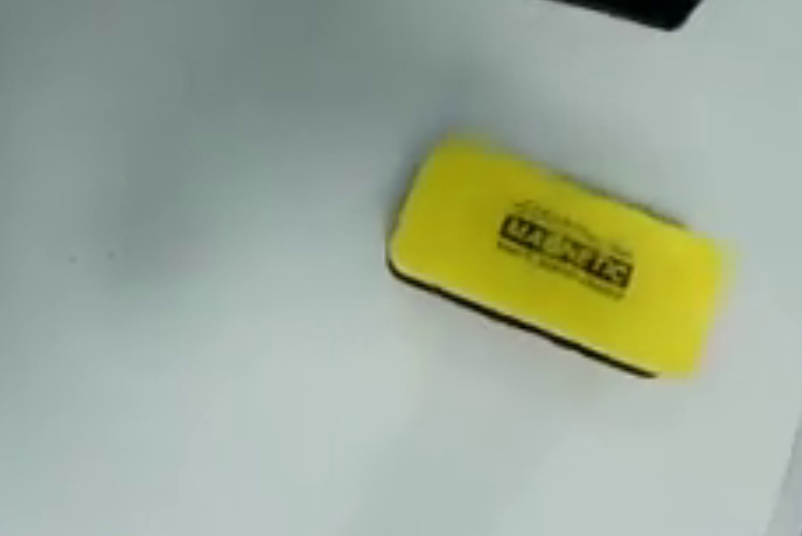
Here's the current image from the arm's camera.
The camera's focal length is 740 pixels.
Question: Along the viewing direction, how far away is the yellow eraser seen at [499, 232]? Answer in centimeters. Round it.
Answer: 24 cm

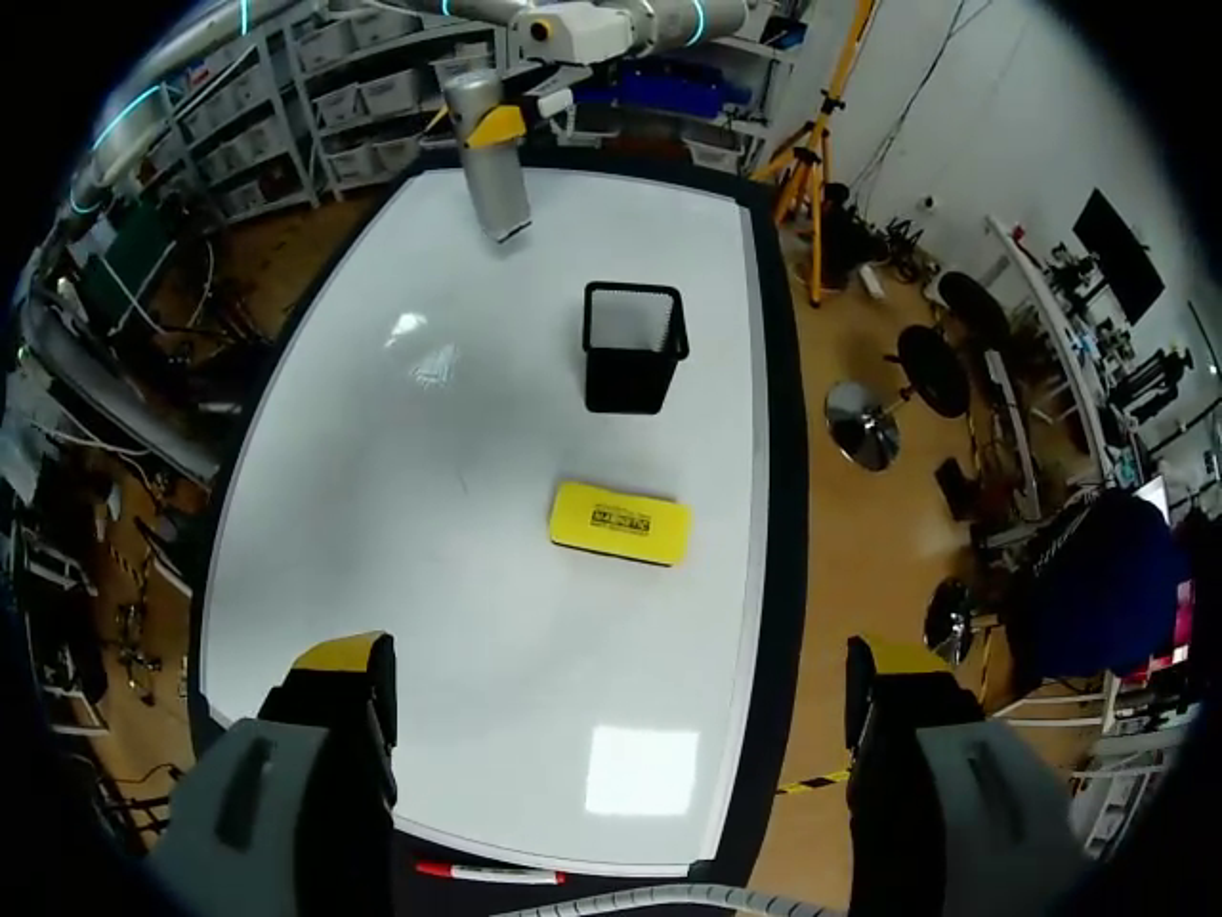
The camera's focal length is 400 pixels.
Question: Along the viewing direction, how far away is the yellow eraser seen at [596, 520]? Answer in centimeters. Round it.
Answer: 31 cm

